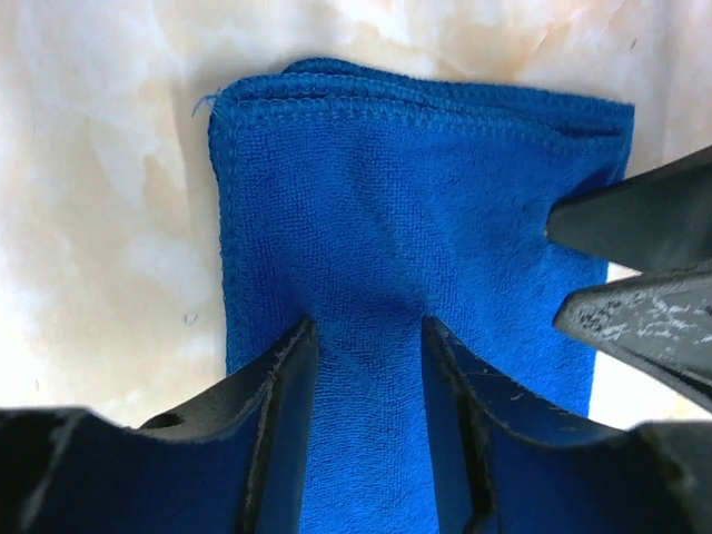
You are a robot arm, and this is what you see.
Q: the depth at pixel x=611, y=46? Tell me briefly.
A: Close to 17.4 cm.
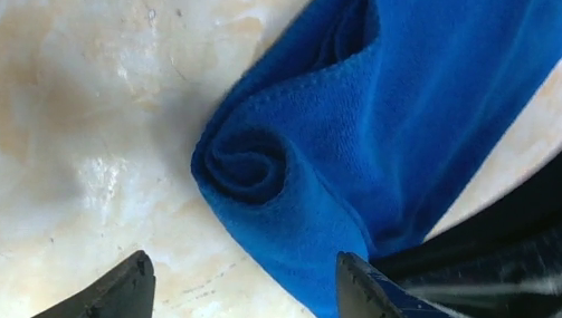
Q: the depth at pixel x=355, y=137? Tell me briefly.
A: Close to 19.5 cm.
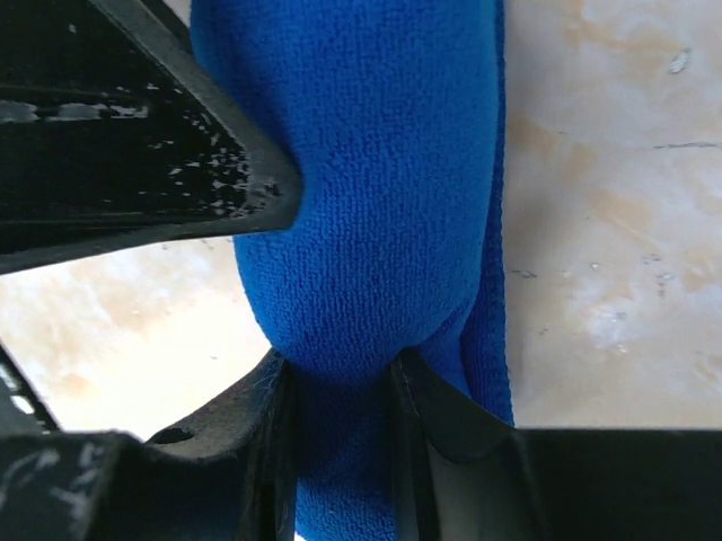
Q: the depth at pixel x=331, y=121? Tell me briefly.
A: Close to 9.8 cm.
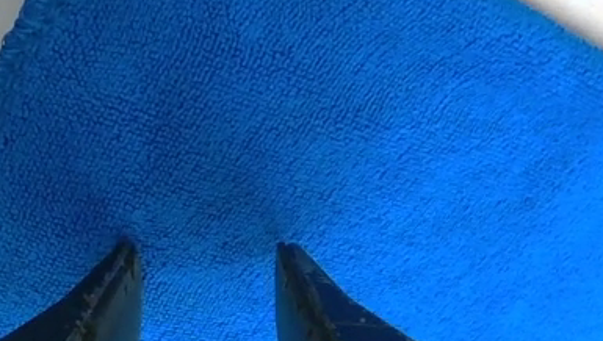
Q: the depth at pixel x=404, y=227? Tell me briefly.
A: Close to 17.2 cm.
